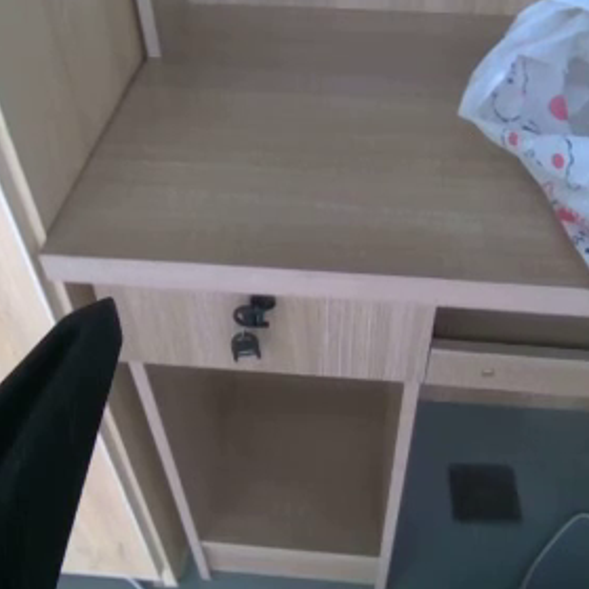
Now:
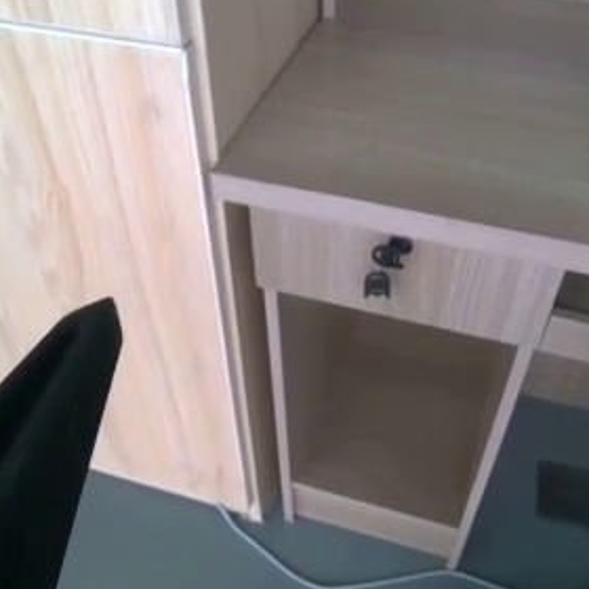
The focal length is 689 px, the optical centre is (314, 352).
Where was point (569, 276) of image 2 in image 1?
[441, 311]
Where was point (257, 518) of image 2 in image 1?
[172, 583]
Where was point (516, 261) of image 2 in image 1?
[385, 305]
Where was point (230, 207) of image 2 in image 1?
[71, 287]
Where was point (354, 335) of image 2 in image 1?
[243, 371]
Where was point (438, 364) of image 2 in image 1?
[334, 387]
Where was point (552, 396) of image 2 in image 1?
[449, 399]
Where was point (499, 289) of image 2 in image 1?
[374, 330]
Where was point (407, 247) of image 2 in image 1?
[269, 303]
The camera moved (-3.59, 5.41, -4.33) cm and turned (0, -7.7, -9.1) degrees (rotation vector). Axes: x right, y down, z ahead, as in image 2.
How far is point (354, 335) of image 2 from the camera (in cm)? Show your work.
Same point in image 1: (243, 371)
Lens distortion: small
With the camera's turn undone = (243, 371) rotated by (0, 7.7, 9.1) degrees = (333, 367)
Shift in y = 367 - 335 = 32 px
Pixels from centre = 367 - 352 = 15 px
Depth = (focal length * move down - pixels from centre * move ahead) / shift = (689 * 5.41 - 15 * (-4.33)) / 32 = (3727.49 - (-64.95)) / 32 = 3792.44 / 32 = 118.5 cm
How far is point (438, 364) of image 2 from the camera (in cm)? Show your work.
Same point in image 1: (334, 387)
Lens distortion: small
With the camera's turn undone = (334, 387) rotated by (0, 7.7, 9.1) degrees = (421, 398)
Shift in y = 398 - 364 = 34 px
Pixels from centre = 398 - 352 = 46 px
Depth = (focal length * move down - pixels from centre * move ahead) / shift = (689 * 5.41 - 46 * (-4.33)) / 34 = (3727.49 - (-199.18)) / 34 = 3926.67 / 34 = 115.5 cm
